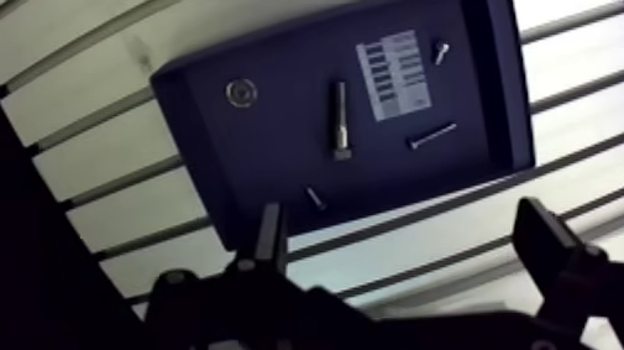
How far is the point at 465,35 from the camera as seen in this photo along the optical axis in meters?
0.27

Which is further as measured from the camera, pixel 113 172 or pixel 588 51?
pixel 113 172

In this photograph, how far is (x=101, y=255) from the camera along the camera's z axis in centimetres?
35.7

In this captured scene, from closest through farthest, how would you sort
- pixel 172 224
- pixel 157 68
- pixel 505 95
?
pixel 505 95 → pixel 157 68 → pixel 172 224

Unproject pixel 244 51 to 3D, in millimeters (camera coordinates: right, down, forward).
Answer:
(-40, -73, 273)

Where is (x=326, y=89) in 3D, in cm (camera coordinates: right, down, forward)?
(0.9, -5.1, 28.3)

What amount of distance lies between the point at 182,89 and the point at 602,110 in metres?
0.29

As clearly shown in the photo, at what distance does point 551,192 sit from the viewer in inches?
12.76

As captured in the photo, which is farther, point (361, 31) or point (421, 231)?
point (421, 231)

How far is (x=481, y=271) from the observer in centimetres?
35.8

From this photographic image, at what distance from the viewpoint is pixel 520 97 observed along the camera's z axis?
0.26 meters

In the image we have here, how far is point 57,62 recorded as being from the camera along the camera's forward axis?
0.937ft

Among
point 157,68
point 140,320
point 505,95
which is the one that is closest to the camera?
point 505,95

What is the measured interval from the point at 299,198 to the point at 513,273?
0.602 feet

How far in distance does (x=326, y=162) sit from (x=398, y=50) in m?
0.09

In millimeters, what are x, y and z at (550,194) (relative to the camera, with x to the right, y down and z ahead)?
(179, 16, 325)

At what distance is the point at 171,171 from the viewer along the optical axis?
0.32 meters

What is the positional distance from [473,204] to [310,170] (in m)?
0.12

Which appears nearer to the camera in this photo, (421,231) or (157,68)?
(157,68)

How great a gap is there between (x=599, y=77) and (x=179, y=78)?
281mm

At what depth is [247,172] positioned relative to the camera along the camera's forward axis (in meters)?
0.31

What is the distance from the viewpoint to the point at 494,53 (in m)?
0.25

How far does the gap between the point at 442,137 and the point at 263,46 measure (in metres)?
0.13
